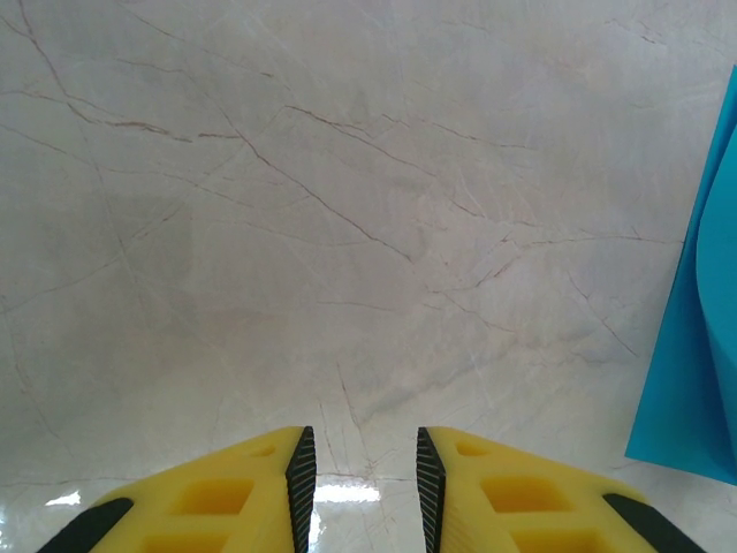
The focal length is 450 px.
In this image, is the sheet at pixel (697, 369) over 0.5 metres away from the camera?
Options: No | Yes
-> No
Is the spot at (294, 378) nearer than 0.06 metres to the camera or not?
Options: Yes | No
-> No
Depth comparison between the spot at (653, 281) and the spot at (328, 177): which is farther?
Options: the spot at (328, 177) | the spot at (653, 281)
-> the spot at (653, 281)
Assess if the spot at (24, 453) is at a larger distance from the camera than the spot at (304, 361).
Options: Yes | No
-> No
